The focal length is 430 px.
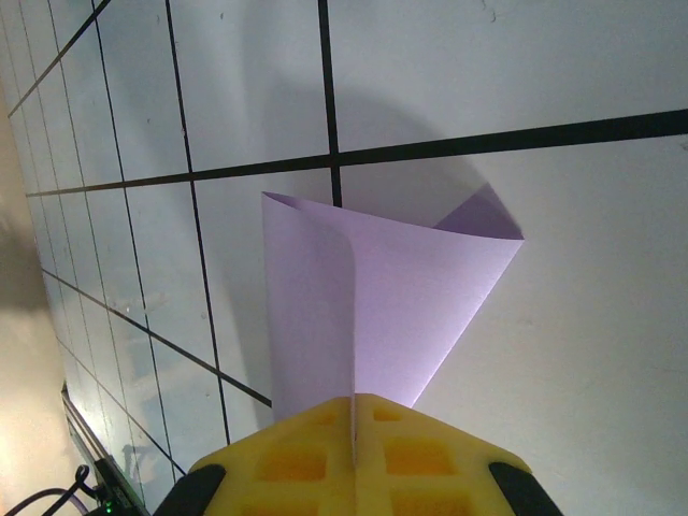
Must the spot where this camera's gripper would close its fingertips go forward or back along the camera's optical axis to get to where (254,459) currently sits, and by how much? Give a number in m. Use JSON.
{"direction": "back", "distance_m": 0.027}

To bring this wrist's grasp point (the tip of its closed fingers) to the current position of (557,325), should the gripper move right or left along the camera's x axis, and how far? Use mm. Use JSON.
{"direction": "right", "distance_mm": 43}

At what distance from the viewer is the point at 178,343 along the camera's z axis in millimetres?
254

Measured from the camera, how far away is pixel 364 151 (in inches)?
4.68

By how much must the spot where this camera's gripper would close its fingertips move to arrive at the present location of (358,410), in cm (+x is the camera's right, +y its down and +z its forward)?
(0.1, -0.6, -1.2)

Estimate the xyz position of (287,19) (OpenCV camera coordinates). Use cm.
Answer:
(-1.7, -7.6, 13.1)

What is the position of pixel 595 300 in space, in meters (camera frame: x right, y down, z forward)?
(0.050, 0.007, 0.083)

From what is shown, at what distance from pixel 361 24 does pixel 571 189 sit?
69 mm

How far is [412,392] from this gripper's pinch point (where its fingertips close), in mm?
32

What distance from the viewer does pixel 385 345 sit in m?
0.116

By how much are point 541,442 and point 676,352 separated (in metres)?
0.037

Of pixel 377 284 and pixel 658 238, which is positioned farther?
pixel 377 284

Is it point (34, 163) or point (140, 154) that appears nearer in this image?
point (140, 154)

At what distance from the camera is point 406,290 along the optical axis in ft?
0.353

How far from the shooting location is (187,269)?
0.223m

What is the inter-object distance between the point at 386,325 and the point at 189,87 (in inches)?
5.54

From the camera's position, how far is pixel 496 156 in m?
0.092

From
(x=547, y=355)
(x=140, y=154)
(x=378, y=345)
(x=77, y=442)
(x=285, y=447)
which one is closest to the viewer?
(x=285, y=447)

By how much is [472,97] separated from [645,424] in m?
0.075

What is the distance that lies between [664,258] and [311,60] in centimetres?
10.4

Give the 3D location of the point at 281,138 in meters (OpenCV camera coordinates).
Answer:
(-0.021, -0.042, 0.145)

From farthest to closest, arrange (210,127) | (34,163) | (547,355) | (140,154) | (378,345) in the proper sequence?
(34,163) → (140,154) → (210,127) → (378,345) → (547,355)

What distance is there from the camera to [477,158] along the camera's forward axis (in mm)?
95

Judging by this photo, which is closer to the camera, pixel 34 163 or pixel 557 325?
pixel 557 325

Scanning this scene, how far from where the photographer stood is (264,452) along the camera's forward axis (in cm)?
6.9

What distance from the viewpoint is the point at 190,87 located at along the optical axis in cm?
18.3

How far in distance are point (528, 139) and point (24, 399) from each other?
79.7 centimetres
